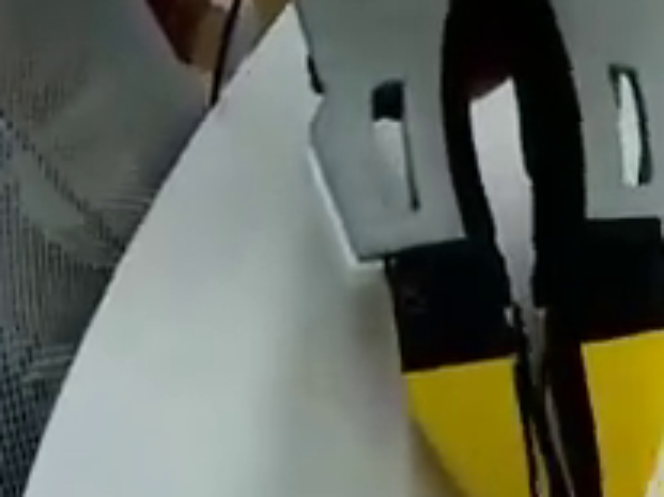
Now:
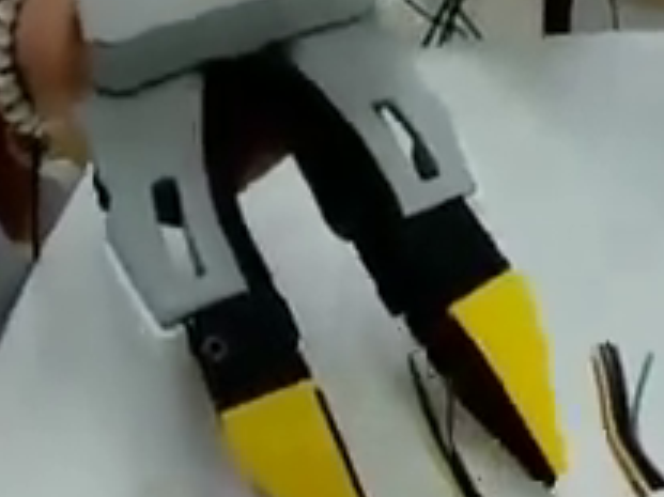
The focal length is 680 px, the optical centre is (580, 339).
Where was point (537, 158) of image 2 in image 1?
out of view
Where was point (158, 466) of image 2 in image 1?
[313, 362]
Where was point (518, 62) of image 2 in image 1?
out of view
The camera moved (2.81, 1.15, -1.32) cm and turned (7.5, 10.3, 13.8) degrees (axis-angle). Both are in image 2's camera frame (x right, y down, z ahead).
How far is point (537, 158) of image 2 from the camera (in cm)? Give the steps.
In image 1: out of view, so can't triangulate
Depth by eye ≈ 35.4 cm
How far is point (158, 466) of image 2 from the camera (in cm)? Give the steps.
In image 1: (313, 362)
Lens distortion: too large to triangulate
Depth by eye ≈ 17.2 cm
